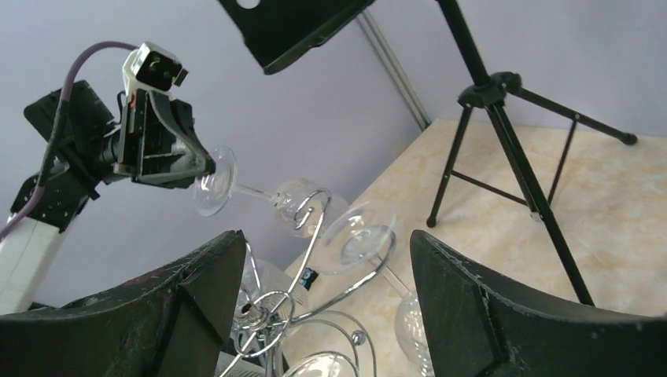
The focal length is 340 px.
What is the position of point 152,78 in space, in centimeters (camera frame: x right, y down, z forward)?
(-20.7, -12.9, 38.4)

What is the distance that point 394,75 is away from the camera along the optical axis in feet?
3.10

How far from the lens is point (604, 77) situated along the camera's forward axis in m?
0.54

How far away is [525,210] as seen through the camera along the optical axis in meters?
0.59

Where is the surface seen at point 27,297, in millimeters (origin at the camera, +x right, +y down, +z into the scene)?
(-392, 137, 432)

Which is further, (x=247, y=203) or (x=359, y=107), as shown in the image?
(x=359, y=107)

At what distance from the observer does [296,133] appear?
0.88 metres

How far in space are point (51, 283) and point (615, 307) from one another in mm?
997

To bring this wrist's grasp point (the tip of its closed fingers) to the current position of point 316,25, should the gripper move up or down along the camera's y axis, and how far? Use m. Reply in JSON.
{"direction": "up", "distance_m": 0.179}

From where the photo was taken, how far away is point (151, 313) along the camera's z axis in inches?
2.86

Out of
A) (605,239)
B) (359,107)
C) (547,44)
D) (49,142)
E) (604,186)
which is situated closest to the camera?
(49,142)

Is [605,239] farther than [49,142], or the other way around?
[605,239]

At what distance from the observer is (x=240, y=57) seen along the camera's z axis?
77.6 cm

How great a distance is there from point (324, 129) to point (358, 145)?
114mm

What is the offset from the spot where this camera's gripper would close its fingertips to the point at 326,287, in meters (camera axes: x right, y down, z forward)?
(-0.013, 0.191, 0.598)

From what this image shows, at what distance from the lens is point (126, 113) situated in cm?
35.6

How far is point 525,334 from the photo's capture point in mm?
61

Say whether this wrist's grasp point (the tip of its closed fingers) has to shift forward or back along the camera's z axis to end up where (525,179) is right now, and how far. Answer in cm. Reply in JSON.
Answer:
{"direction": "forward", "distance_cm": 25.6}

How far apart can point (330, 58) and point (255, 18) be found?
0.58 m

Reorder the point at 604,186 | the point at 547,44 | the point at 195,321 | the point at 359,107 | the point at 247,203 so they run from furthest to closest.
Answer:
the point at 359,107 → the point at 247,203 → the point at 547,44 → the point at 604,186 → the point at 195,321

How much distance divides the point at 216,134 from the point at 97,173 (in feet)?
1.32

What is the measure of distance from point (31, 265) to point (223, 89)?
50.0 cm

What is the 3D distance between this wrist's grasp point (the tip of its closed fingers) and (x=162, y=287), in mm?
76

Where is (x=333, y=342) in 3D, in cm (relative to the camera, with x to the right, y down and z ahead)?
(-0.1, 28.2, 62.7)

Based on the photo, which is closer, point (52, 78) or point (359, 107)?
point (52, 78)

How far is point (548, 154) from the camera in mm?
646

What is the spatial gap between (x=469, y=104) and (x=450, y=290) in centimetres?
39.6
